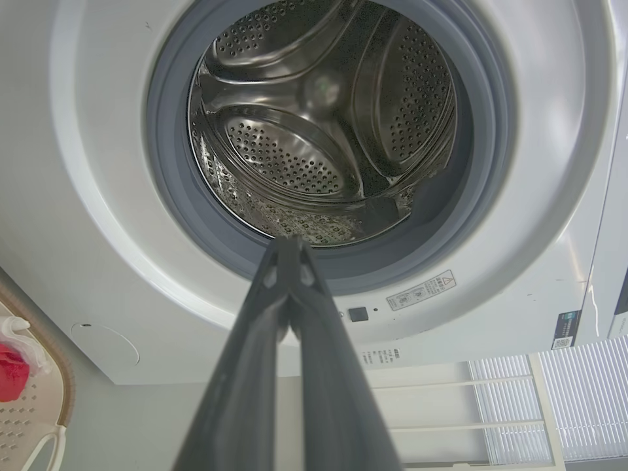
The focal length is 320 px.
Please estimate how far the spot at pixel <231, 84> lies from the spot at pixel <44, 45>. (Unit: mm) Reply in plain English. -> distance from the spot at pixel <231, 84> to the spot at pixel <44, 45> is roughly 425 millimeters
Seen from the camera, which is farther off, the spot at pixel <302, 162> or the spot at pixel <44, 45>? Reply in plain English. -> Depth comparison of the spot at pixel <302, 162> and the spot at pixel <44, 45>: the farther is the spot at pixel <302, 162>.
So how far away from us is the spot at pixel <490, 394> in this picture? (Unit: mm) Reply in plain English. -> Along the camera's viewing axis, the spot at pixel <490, 394> is 2546 millimeters out.
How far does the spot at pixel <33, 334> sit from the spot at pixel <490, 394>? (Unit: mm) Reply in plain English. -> A straight line from the spot at pixel <490, 394> to the spot at pixel <33, 334> would be 2981 millimeters long.
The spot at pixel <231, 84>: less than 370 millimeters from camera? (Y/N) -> N.
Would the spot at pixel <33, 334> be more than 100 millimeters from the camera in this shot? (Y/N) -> Y.
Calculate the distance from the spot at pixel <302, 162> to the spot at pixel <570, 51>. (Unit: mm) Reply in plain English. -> In the real scene, the spot at pixel <302, 162> and the spot at pixel <570, 51> are separated by 536 millimeters, point to point.
